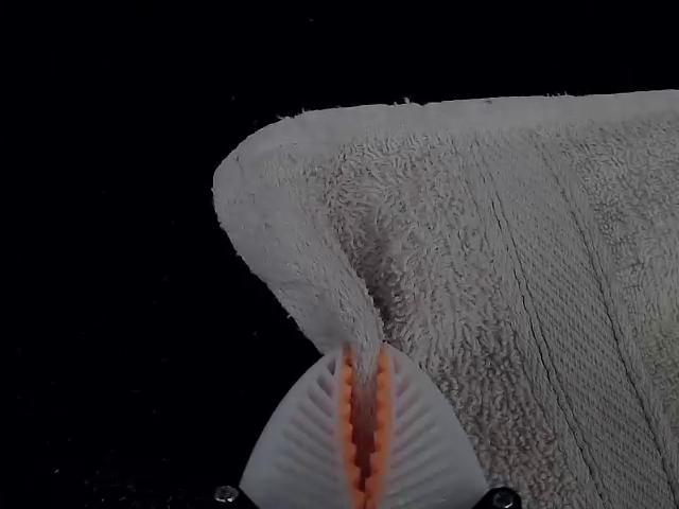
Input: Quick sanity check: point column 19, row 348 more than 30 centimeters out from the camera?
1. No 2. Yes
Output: 1
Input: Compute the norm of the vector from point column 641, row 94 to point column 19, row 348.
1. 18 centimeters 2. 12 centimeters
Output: 1
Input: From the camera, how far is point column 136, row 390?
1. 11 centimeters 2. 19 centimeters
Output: 1
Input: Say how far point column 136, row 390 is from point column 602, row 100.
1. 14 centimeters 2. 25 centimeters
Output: 1
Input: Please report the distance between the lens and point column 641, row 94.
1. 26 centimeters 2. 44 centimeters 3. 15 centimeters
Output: 3
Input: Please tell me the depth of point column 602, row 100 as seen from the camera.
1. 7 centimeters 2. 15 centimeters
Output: 2
